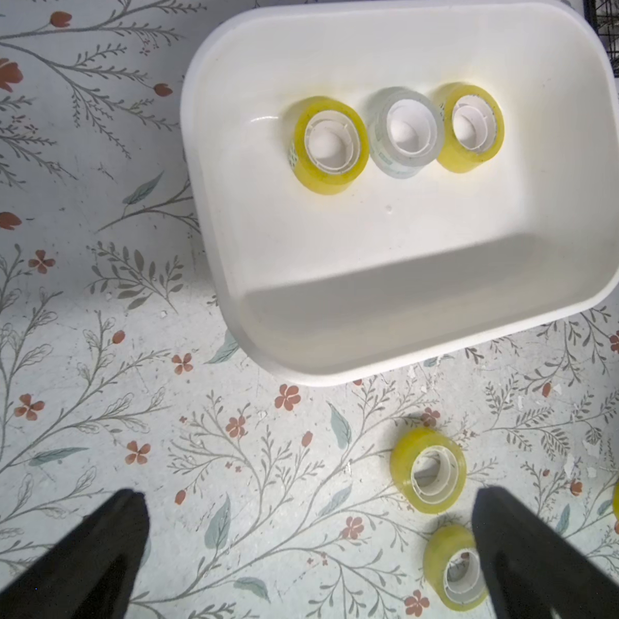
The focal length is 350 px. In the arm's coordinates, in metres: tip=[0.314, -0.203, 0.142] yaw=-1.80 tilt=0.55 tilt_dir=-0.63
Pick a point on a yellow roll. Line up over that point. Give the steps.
Yellow roll: at (473, 114)
Where the gripper would land: (258, 401)
Offset right in the picture ~ 0.146 m
Offset up in the picture ~ 0.181 m
Picture right, in the arm's axes = (cos(yaw), sin(yaw)) = (cos(-1.80), sin(-1.80)) = (-0.227, -0.974)
Picture up, in the arm's axes = (-sin(yaw), cos(yaw)) = (0.974, -0.227)
Move = offset right * picture right + offset up * picture up = 0.146 * (-0.227, -0.974) + 0.181 * (0.974, -0.227) = (0.143, -0.183) m
Target = tip + move = (0.314, -0.203) + (0.143, -0.183) = (0.457, -0.386) m
Length of the move = sqrt(0.143**2 + (-0.183)**2) = 0.232 m
Lined up already (within 0.02 m)? 0.232 >= 0.02, so no
